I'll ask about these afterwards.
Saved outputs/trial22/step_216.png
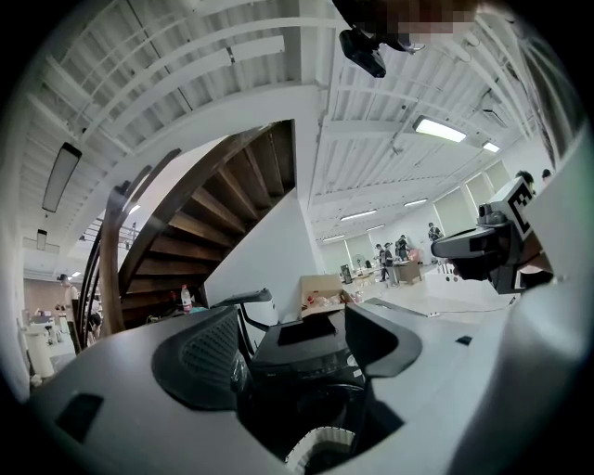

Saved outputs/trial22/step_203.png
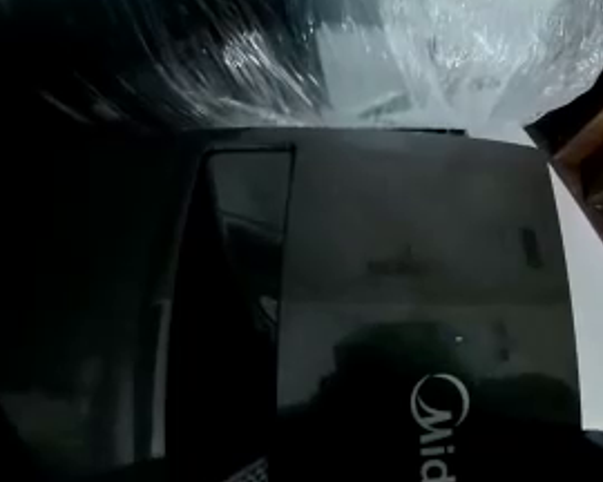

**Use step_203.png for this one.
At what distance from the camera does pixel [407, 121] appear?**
approximately 0.54 m

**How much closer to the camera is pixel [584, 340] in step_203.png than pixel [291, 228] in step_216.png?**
0.94 m

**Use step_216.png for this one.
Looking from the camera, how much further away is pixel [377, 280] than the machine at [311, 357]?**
approximately 4.54 m

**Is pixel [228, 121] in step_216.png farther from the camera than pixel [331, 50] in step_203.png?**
yes

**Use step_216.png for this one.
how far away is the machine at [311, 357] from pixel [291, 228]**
approximately 1.70 m

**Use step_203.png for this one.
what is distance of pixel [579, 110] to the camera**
approximately 1.05 m

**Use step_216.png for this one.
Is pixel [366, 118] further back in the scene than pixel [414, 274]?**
no

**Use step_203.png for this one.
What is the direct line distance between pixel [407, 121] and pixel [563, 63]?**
approximately 0.27 m

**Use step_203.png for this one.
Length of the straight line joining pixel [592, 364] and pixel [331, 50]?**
approximately 1.68 m

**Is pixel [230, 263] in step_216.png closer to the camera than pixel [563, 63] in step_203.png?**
no

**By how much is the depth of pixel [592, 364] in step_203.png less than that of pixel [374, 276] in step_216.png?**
3.88 m

